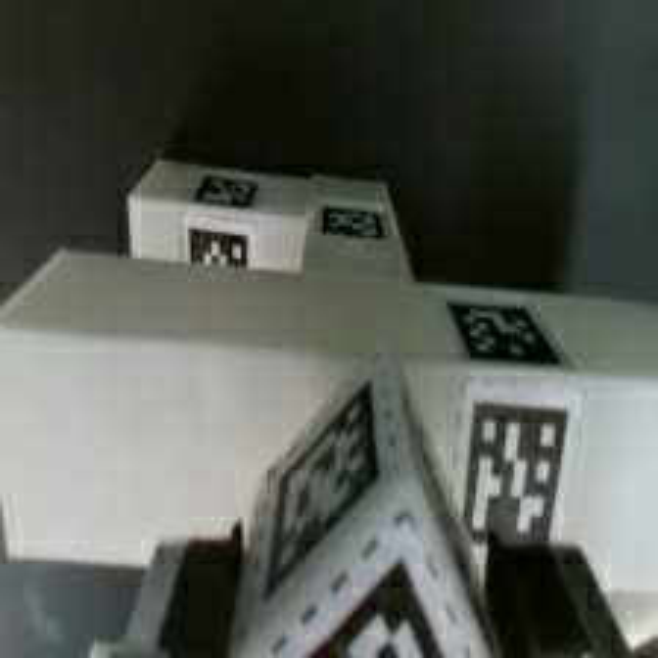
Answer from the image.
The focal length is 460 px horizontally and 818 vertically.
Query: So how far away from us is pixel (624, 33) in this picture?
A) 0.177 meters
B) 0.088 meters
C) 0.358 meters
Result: A
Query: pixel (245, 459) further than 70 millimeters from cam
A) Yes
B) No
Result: A
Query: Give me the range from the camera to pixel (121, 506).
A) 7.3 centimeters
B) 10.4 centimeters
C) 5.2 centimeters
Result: B
